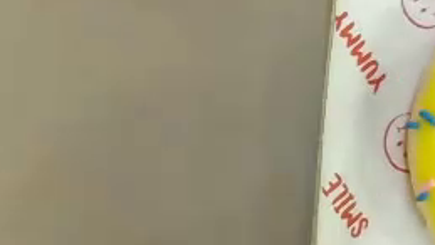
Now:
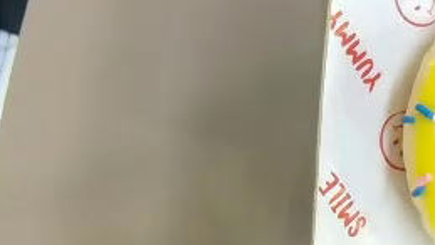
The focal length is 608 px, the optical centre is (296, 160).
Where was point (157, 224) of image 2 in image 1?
[84, 232]
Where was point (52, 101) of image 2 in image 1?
out of view
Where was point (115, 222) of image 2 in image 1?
[35, 234]
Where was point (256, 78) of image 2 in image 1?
[195, 31]
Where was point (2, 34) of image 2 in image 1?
out of view
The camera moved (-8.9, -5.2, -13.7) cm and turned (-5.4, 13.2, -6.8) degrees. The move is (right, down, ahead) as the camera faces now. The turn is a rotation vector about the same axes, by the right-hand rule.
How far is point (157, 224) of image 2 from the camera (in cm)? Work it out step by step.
Same point in image 1: (84, 232)
Lens distortion: too large to triangulate
Estimated depth ≈ 42.0 cm
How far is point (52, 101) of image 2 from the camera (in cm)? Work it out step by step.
Same point in image 1: out of view, so can't triangulate
Estimated depth ≈ 40.4 cm
